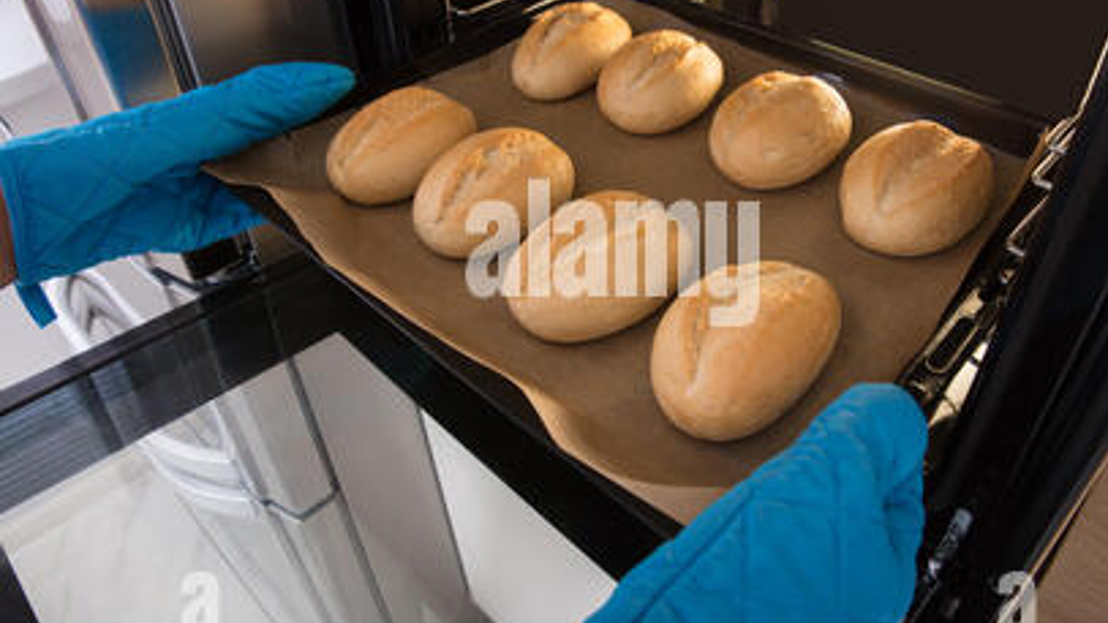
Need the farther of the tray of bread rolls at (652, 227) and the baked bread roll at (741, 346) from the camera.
The tray of bread rolls.
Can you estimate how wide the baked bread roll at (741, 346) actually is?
3 inches.
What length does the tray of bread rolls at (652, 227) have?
18 inches.
